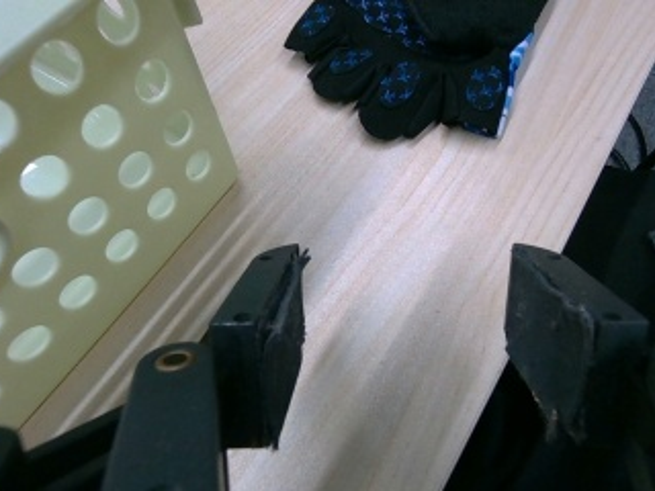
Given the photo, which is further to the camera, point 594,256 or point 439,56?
point 594,256

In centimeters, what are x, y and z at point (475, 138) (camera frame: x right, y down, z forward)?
(5.2, -3.8, 15.2)

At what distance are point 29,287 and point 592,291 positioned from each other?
11.5 cm

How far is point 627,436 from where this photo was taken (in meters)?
0.064

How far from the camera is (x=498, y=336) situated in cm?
12.0

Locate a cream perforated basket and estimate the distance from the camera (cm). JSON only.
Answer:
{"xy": [91, 154], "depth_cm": 9.9}

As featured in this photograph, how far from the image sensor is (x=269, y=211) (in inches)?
5.83

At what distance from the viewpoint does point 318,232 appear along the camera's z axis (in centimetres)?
14.3

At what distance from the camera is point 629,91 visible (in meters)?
0.155

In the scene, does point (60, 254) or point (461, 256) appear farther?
point (461, 256)

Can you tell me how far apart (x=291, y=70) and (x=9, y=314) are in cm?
12.5

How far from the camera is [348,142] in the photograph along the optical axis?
15.8cm

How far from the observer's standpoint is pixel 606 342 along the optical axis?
0.206 ft

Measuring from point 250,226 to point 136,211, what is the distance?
0.121ft

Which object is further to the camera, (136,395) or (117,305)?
(117,305)

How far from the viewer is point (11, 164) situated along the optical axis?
0.086m

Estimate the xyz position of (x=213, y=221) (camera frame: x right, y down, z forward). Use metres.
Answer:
(-0.036, -0.008, 0.149)
